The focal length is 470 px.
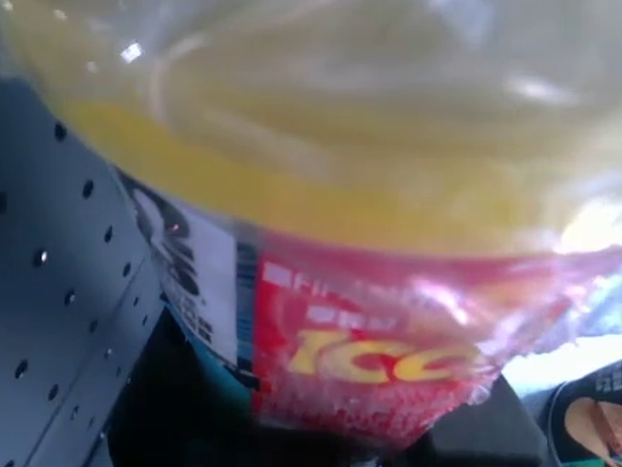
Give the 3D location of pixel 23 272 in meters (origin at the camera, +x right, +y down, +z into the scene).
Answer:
(-0.073, 0.010, 0.113)

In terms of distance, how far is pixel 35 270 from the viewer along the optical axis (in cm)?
11.7

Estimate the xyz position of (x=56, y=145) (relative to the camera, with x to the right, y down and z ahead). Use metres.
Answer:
(-0.064, -0.022, 0.112)

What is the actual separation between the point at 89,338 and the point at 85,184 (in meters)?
0.060

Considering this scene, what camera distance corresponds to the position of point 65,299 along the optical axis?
0.458 ft

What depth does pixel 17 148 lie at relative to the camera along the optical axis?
99mm

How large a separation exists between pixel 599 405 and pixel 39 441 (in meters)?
0.216

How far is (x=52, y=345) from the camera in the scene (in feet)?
0.449

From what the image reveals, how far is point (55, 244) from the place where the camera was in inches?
4.84

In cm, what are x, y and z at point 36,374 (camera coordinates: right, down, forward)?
(-8.2, 4.2, 13.2)

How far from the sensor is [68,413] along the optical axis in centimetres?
16.0

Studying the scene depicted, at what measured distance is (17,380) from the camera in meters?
0.124

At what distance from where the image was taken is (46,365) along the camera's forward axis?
0.448ft

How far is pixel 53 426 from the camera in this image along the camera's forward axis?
152 millimetres
